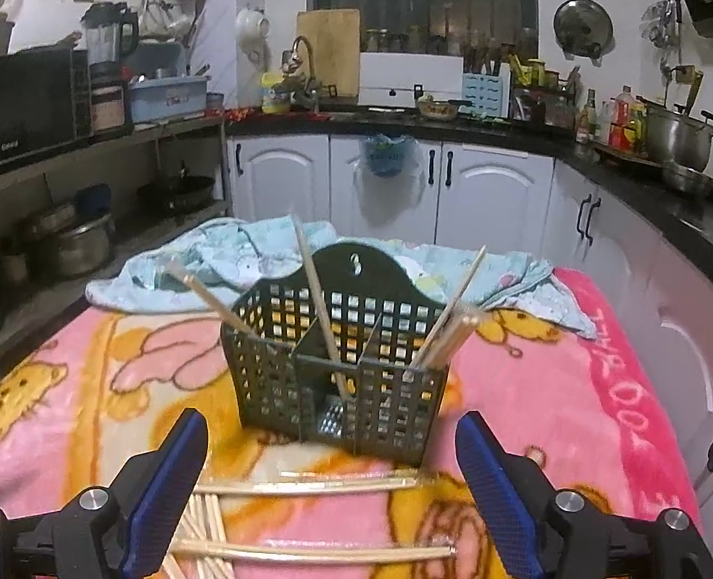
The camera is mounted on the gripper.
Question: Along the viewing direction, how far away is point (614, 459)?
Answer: Approx. 31.3 cm.

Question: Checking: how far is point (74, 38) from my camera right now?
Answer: Approx. 73.4 cm.

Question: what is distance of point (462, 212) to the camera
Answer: Approx. 145.7 cm.

